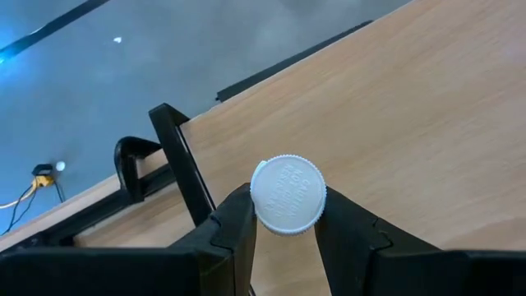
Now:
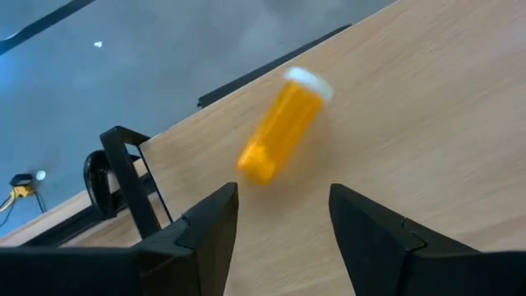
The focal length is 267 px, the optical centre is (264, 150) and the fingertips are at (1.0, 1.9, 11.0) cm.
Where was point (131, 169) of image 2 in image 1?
[178, 146]
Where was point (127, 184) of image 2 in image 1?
[175, 160]
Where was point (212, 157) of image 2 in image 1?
[251, 138]
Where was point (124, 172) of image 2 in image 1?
[173, 148]
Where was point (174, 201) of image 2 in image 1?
[213, 182]
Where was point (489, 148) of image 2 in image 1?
out of view
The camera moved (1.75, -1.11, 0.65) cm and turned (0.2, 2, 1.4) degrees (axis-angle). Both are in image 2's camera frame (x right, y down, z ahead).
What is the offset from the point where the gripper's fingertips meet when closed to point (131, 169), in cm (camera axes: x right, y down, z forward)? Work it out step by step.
Match in image 1: (178, 146)
Lens distortion: small
With the camera's turn undone = (178, 146) rotated by (-0.2, -2, -1.4) degrees = (168, 149)
Disparity in x = 168 - 131 = 37 px
Pixels from centre = 168 - 264 = -96 px
Depth = (focal length * move right - pixels from centre * move ahead) / disparity = (267 * 1.75 - (-96) * 0.65) / 37 = (467.25 - (-62.4)) / 37 = 529.65 / 37 = 14.3 cm
Right of the camera = (x - centre x) * depth / focal length = (131 - 264) * 14.3 / 267 = -7.1 cm
Down from the camera = (y - centre y) * depth / focal length = (169 - 150) * 14.3 / 267 = 1.0 cm
From the fingertips = (right, down, depth) - fingertips = (-7.1, 1.0, 14.3) - (1.0, 1.9, 11.0) = (-8.1, -0.9, 3.3) cm
Between the fingers? no
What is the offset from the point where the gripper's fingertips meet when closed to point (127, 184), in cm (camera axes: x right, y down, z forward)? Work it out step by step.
Match in image 1: (175, 160)
Lens distortion: small
With the camera's turn undone = (175, 160) rotated by (-0.2, -2, -1.4) degrees = (165, 163)
Disparity in x = 165 - 127 = 38 px
Pixels from centre = 165 - 264 = -99 px
Depth = (focal length * move right - pixels from centre * move ahead) / disparity = (267 * 1.75 - (-99) * 0.65) / 38 = (467.25 - (-64.35)) / 38 = 531.6 / 38 = 14.0 cm
Right of the camera = (x - centre x) * depth / focal length = (127 - 264) * 14.0 / 267 = -7.2 cm
Down from the camera = (y - centre y) * depth / focal length = (184 - 150) * 14.0 / 267 = 1.8 cm
From the fingertips = (right, down, depth) - fingertips = (-7.2, 1.8, 14.0) - (1.0, 1.9, 11.0) = (-8.2, -0.1, 3.0) cm
Between the fingers? no
